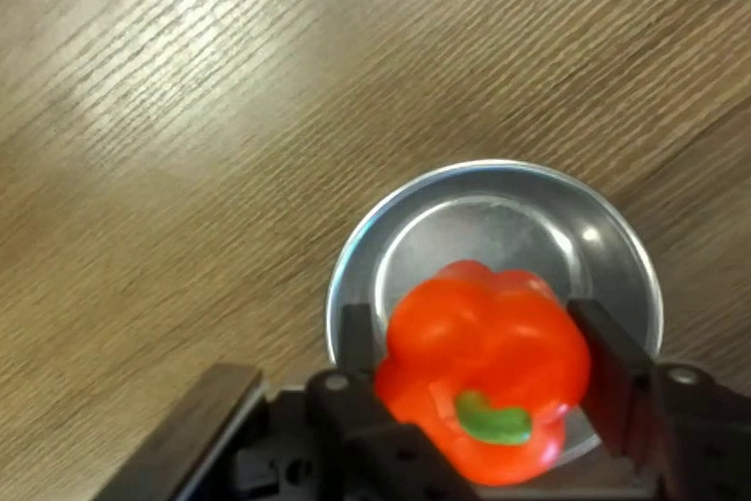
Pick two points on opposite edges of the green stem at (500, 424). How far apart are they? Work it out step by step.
Real size ≈ 1.6 cm
Opposite edges: (455, 407), (530, 435)
Size in pixels = √((530 − 455)² + (435 − 407)²) = 80 px
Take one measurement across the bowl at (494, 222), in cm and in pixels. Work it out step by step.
Real size ≈ 11.0 cm
Opposite edges: (336, 263), (647, 255)
Size in pixels = √((647 − 336)² + (263 − 255)²) = 311 px
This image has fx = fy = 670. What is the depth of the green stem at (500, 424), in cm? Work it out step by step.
Depth = focal length × real size ÷ size in pixels = 670 × 1.6 ÷ 80 = 13.4 cm
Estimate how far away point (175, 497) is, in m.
0.091
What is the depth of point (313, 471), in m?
0.119
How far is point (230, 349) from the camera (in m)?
0.305
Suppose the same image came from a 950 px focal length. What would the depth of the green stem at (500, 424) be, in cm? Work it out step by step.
Depth = focal length × real size ÷ size in pixels = 950 × 1.6 ÷ 80 = 19.0 cm
